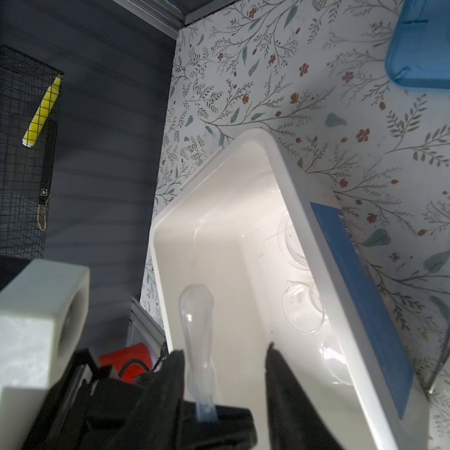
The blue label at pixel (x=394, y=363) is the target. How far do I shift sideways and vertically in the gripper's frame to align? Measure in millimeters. right 157; down 127
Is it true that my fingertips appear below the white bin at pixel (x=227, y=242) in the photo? yes
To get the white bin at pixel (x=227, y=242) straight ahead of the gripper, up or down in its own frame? down
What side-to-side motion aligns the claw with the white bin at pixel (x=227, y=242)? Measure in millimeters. right 7
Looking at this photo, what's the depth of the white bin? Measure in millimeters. 447
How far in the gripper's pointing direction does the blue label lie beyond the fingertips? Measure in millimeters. 88
